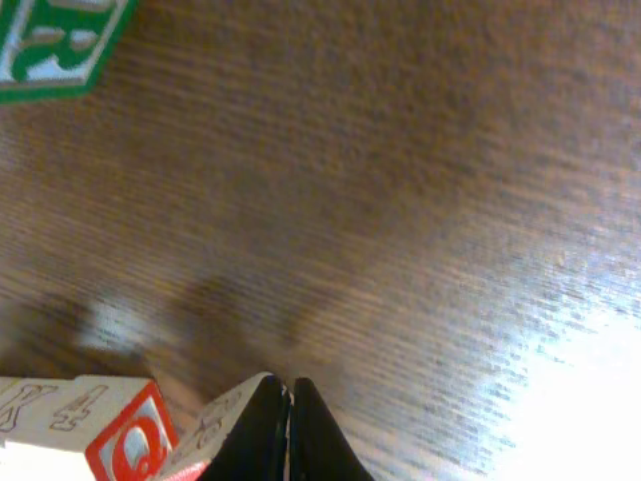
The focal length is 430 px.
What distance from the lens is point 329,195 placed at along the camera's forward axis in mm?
91

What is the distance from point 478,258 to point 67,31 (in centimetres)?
8.9

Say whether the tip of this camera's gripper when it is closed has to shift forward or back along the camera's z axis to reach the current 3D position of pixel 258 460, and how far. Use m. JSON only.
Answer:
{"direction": "back", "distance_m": 0.035}

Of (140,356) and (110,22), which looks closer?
(110,22)

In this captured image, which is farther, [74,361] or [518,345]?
[74,361]

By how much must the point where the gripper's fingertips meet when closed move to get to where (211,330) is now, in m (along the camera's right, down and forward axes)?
(-0.021, -0.011, 0.019)

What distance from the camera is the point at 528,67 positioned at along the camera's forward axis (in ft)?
0.241

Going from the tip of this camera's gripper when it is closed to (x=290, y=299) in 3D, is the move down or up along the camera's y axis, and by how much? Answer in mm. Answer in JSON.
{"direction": "up", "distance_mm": 20}

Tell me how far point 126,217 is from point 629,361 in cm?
11.4

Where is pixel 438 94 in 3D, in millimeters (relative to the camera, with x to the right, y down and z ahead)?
(21, -26, 78)

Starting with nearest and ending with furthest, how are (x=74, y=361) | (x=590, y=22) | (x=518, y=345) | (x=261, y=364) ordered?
1. (x=590, y=22)
2. (x=518, y=345)
3. (x=261, y=364)
4. (x=74, y=361)

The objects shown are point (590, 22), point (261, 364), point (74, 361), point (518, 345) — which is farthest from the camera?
point (74, 361)

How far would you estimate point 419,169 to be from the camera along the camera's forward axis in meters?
0.084

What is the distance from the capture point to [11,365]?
0.147 metres

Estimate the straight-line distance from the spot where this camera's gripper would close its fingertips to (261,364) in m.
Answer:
0.020

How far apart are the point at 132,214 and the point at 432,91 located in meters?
0.076

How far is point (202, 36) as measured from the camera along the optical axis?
86 millimetres

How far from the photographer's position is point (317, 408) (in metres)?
0.076

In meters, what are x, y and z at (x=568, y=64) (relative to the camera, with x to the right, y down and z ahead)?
(0.039, -0.028, 0.072)

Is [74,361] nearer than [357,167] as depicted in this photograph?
No

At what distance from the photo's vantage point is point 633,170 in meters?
0.075

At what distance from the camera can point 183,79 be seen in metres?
0.090

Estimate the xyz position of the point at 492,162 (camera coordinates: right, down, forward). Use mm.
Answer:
(31, -14, 80)

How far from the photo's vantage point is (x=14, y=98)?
0.076 metres

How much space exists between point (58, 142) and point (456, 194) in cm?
9.6
